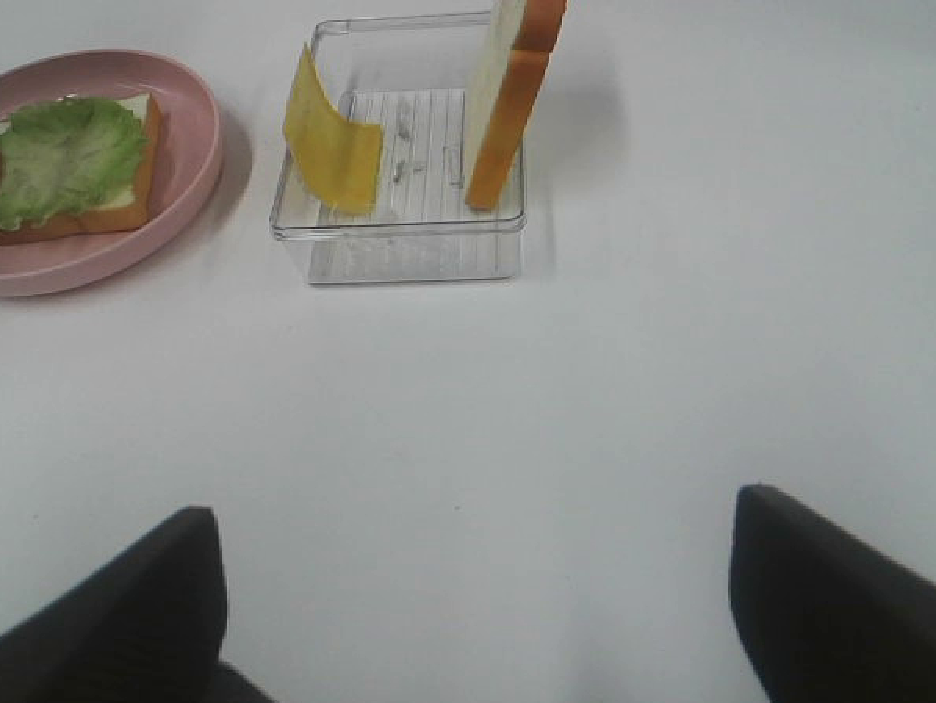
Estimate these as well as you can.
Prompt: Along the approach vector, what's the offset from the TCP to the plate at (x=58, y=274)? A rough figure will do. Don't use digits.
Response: thirteen inches

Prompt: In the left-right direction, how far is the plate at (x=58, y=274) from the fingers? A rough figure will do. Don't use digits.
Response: nine inches left

